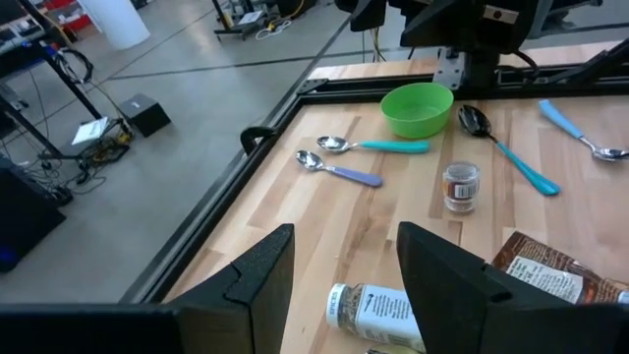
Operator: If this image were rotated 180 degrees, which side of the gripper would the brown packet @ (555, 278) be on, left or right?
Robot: Left
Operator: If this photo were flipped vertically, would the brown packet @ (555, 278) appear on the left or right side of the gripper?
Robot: Right
